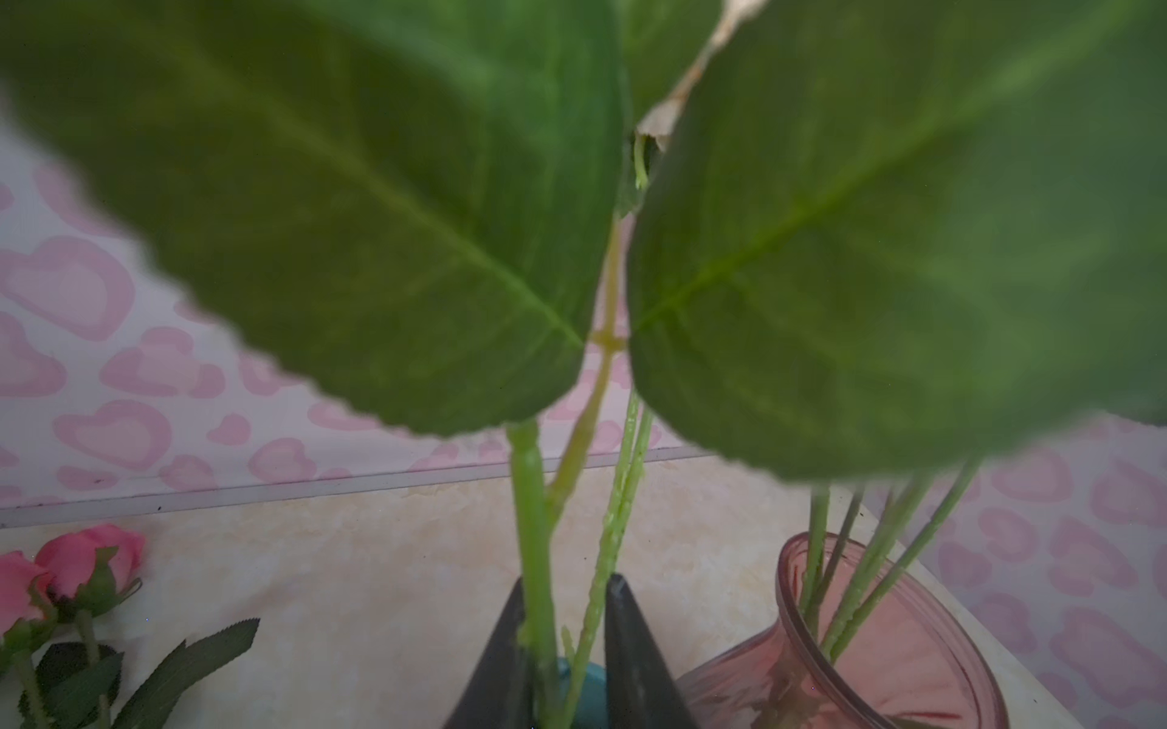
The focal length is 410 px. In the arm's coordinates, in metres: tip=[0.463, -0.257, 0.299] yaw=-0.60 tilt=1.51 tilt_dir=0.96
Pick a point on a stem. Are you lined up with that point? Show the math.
Stem: pixel (520, 459)
Spot straight below the gripper: below the image
Error right in the image ≈ -0.017 m
Error up in the image ≈ 0.005 m
Image right, in the arm's axes = (cos(yaw), sin(yaw)) = (cos(-0.60), sin(-0.60)) = (0.825, -0.565)
Image up, in the arm's axes = (-sin(yaw), cos(yaw)) = (0.565, 0.825)
Move = error right × image right + error up × image up = -0.017 × (0.825, -0.565) + 0.005 × (0.565, 0.825) = (-0.011, 0.014) m
Target = tip + move = (0.463, -0.257) + (-0.011, 0.014) = (0.452, -0.243) m
Length of the move = √((-0.011)² + 0.014²) = 0.018 m
Lined up (within 0.02 m)? 0.018 < 0.02, so yes
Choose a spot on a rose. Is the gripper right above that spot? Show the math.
Rose: pixel (91, 560)
Spot straight below the gripper: below the image
Error right in the image ≈ -0.284 m
Error up in the image ≈ 0.130 m
Image right, in the arm's axes = (cos(yaw), sin(yaw)) = (cos(-0.60), sin(-0.60)) = (0.825, -0.565)
Image up, in the arm's axes = (-sin(yaw), cos(yaw)) = (0.565, 0.825)
Move = error right × image right + error up × image up = -0.284 × (0.825, -0.565) + 0.130 × (0.565, 0.825) = (-0.161, 0.268) m
Target = tip + move = (0.463, -0.257) + (-0.161, 0.268) = (0.302, 0.011) m
Length of the move = √((-0.161)² + 0.268²) = 0.313 m
Lined up (within 0.02 m)? 0.313 ≥ 0.02, so no
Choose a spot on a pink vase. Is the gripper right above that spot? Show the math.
Pink vase: pixel (909, 672)
Spot straight below the gripper: below the image
Error right in the image ≈ 0.203 m
Error up in the image ≈ 0.048 m
Image right, in the arm's axes = (cos(yaw), sin(yaw)) = (cos(-0.60), sin(-0.60)) = (0.825, -0.565)
Image up, in the arm's axes = (-sin(yaw), cos(yaw)) = (0.565, 0.825)
Move = error right × image right + error up × image up = 0.203 × (0.825, -0.565) + 0.048 × (0.565, 0.825) = (0.195, -0.075) m
Target = tip + move = (0.463, -0.257) + (0.195, -0.075) = (0.658, -0.332) m
Length of the move = √(0.195² + (-0.075)²) = 0.209 m
Lined up (within 0.02 m)? 0.209 ≥ 0.02, so no
